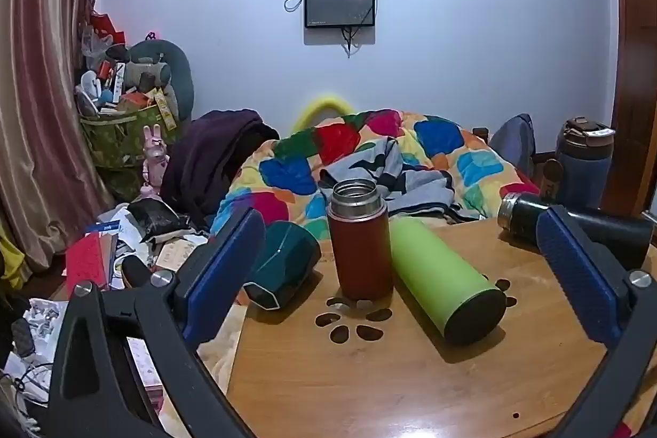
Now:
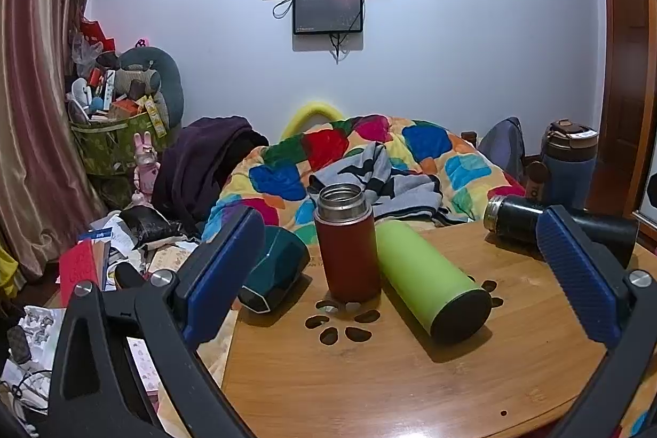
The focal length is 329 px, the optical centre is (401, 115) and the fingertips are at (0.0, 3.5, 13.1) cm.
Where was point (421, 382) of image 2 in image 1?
[433, 384]
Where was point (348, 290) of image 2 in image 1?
[359, 288]
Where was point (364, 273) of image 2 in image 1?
[376, 271]
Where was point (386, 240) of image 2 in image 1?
[400, 237]
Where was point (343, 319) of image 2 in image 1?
[355, 317]
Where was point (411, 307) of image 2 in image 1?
[424, 307]
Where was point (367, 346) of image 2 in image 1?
[379, 346]
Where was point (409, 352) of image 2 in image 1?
[421, 352]
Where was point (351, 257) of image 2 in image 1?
[364, 254]
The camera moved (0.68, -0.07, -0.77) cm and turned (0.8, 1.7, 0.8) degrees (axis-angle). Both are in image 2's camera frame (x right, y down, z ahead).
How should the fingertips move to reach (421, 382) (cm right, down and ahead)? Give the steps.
Match in image 1: (433, 384)
Lens distortion: too large to triangulate
Depth ≈ 20.9 cm
Right of the camera ≈ 1.6 cm
Down from the camera ≈ 22.5 cm
From the fingertips = (right, down, depth) - fingertips = (1.6, 22.5, 20.9) - (0.0, 3.5, 13.1) = (1.6, 19.0, 7.8) cm
Would the fingertips close on that exact spot? no
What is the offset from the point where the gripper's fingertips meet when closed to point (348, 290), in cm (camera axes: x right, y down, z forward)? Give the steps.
Match in image 1: (359, 288)
Lens distortion: too large to triangulate
Depth ≈ 31.4 cm
Right of the camera ≈ -5.8 cm
Down from the camera ≈ 18.8 cm
From the fingertips = (right, down, depth) - fingertips = (-5.8, 18.8, 31.4) - (0.0, 3.5, 13.1) = (-5.8, 15.3, 18.3) cm
Would the fingertips close on that exact spot? no
